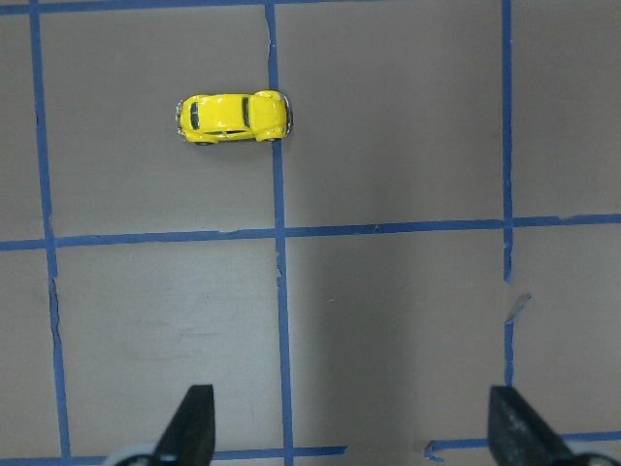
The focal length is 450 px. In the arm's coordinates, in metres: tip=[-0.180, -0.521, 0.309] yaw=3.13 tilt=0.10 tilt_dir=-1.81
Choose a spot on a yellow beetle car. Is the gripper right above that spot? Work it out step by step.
Yellow beetle car: pixel (223, 116)
Where the gripper would land: (321, 282)
Gap right in the image: about -0.091 m
Gap up in the image: about 0.167 m
Image right, in the arm's axes = (cos(yaw), sin(yaw)) = (cos(3.13), sin(3.13)) = (-1.000, 0.012)
Image up, in the arm's axes = (-sin(yaw), cos(yaw)) = (-0.012, -1.000)
Move = gap right * image right + gap up * image up = -0.091 * (-1.000, 0.012) + 0.167 * (-0.012, -1.000) = (0.089, -0.168) m
Goal = tip + move = (-0.180, -0.521) + (0.089, -0.168) = (-0.091, -0.689) m
Distance to move = sqrt(0.089^2 + (-0.168)^2) = 0.190 m
Lined up (within 0.02 m)? 0.190 >= 0.02, so no
